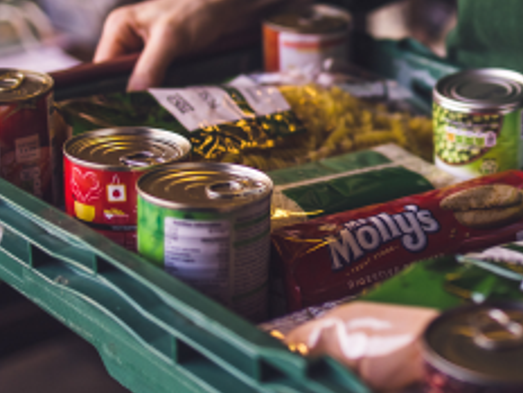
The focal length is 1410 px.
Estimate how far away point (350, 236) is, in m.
0.846
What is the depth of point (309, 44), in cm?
108.6
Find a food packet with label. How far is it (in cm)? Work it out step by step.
Location: (255, 123)
Endpoints: (57, 109), (427, 132)
Apparent span = sqrt((427 - 57)^2 + (132 - 109)^2) = 371 px
True span ≈ 26.1 cm
Depth = focal length * true span / apparent span = 1410 * 26.1 / 371 = 99.2 cm
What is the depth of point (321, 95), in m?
1.042
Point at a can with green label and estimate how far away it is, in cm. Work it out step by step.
Location: (210, 231)
Endpoints: (158, 168), (267, 310)
Apparent span = sqrt((267 - 158)^2 + (310 - 168)^2) = 179 px
True span ≈ 9.7 cm
Depth = focal length * true span / apparent span = 1410 * 9.7 / 179 = 76.4 cm
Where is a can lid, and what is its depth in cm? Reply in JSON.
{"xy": [510, 344], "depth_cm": 63.7}
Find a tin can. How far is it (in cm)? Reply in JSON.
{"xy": [503, 380], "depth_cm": 60.4}
